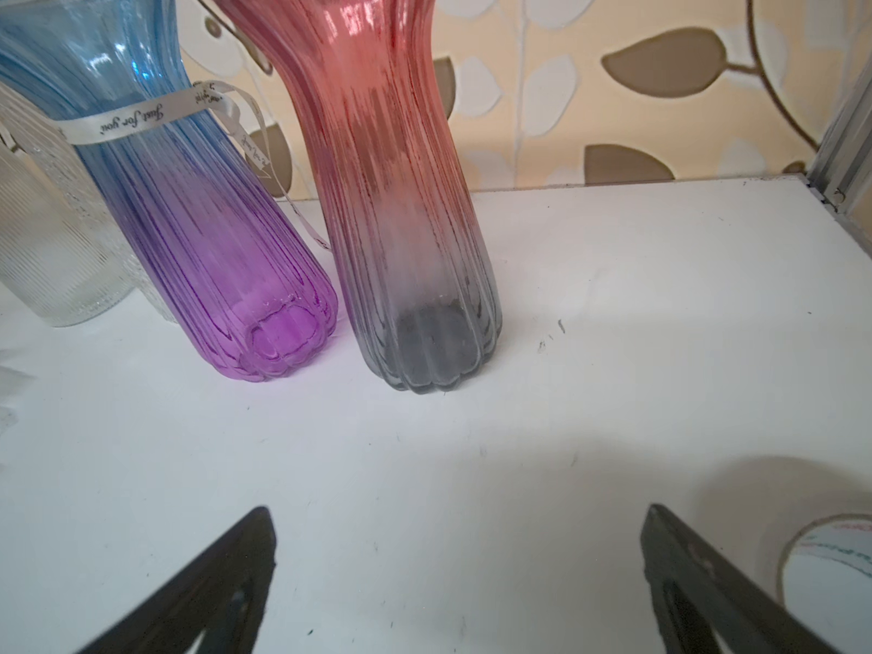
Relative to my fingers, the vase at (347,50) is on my left.
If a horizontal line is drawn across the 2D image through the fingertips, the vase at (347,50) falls above it.
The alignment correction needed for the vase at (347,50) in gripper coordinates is 3.8 cm to the left and 11.0 cm up.
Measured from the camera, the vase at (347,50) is 13.2 cm away.
